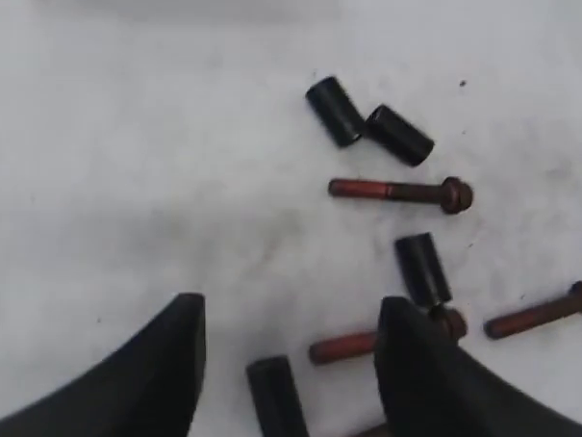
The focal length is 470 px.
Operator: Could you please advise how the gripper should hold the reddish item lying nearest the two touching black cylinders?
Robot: Across the middle of its shaft
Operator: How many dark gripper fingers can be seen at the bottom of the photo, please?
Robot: Two fingers
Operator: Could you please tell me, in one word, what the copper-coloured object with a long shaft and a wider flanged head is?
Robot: Bolt
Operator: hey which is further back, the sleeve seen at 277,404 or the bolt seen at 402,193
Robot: the bolt
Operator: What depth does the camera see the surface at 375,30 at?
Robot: 10.6 inches
